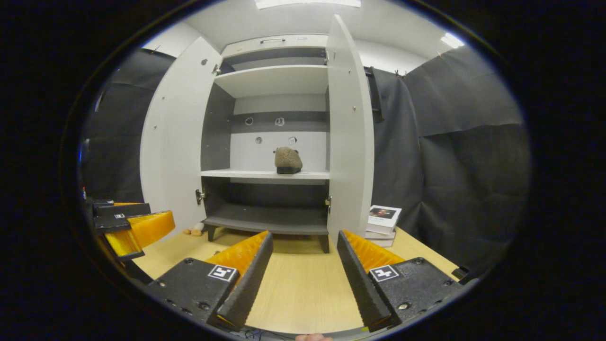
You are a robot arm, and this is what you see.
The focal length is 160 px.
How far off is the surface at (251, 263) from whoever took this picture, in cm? 8.7 centimetres
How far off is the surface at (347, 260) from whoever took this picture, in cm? 10.2 centimetres
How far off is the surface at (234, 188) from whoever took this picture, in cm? 72.4 centimetres
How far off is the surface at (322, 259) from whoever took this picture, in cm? 42.6 centimetres
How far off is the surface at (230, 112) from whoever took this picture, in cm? 65.9 centimetres
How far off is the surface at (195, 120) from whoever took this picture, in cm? 39.8 centimetres
